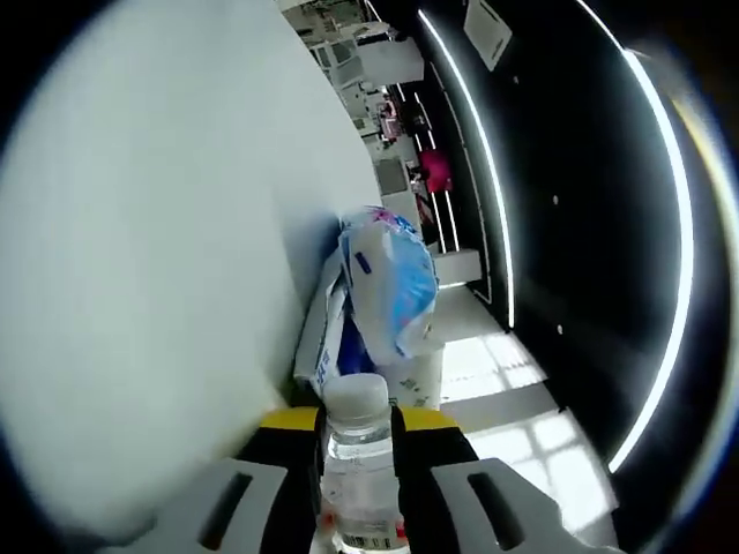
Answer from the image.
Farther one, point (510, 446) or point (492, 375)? point (492, 375)
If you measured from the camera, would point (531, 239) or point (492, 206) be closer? point (531, 239)
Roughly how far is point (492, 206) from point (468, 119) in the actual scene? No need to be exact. 6 ft
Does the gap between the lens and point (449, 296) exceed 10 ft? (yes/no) yes
